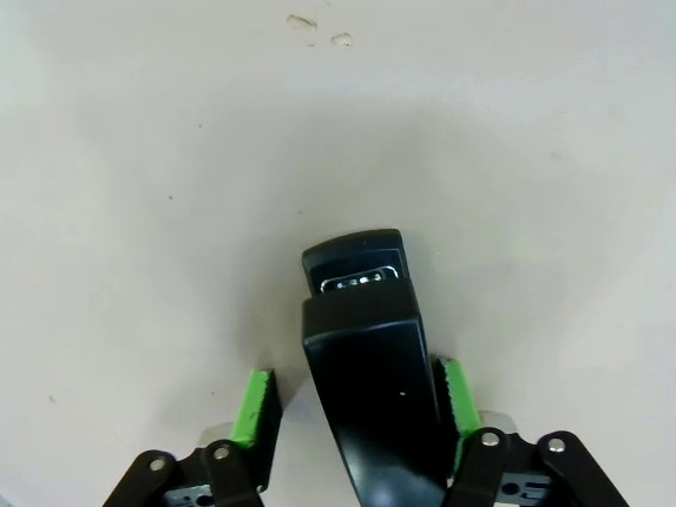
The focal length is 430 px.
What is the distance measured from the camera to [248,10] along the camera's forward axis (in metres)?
0.123

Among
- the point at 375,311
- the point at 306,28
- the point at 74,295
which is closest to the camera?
the point at 375,311

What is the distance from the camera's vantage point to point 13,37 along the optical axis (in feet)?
0.402

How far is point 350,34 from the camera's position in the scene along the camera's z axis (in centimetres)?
12.5

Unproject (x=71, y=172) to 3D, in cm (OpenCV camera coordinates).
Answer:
(-9.9, -3.1, 13.6)

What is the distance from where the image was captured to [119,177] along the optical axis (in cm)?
13.6

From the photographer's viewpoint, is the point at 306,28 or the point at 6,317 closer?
the point at 306,28

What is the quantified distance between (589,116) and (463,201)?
58 millimetres

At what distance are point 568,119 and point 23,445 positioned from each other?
11.57 inches

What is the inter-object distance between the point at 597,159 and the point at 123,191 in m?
0.170

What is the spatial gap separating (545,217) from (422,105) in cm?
5.7

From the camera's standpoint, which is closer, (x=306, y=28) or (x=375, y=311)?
(x=375, y=311)

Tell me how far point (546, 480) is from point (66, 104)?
19.4 centimetres

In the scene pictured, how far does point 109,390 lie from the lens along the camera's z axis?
0.514ft

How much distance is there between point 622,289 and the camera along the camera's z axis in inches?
5.61

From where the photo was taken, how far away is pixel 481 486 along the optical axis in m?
0.081

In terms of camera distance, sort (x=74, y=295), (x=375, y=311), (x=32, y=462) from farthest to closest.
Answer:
(x=32, y=462), (x=74, y=295), (x=375, y=311)

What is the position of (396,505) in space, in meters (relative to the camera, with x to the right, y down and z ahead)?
(0.019, 0.079, 0.118)

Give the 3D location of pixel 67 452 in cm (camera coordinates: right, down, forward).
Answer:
(-13.5, 9.9, 16.7)

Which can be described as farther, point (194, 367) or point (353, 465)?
point (194, 367)

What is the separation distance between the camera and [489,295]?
144 mm

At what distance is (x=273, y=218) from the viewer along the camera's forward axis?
13.9cm
